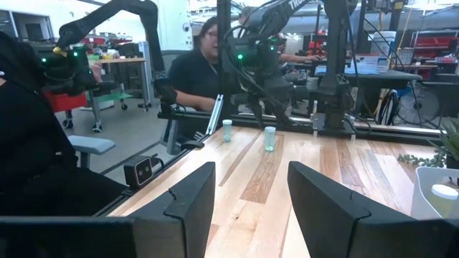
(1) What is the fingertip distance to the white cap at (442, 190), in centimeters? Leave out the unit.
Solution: 35.2
